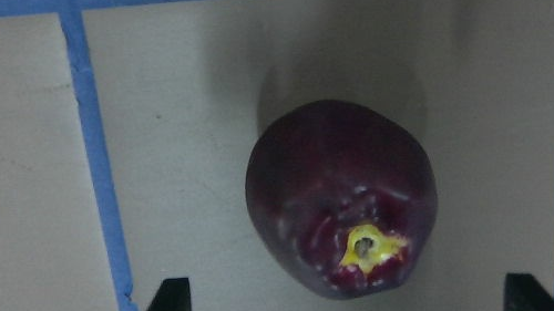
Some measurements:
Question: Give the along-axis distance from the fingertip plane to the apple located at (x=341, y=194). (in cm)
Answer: 2.5 centimetres

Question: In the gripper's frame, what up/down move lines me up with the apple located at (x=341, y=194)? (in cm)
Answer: up 2.2 centimetres

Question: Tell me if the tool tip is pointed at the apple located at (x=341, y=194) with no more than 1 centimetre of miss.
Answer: nope

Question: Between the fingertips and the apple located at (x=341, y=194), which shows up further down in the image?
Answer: the fingertips

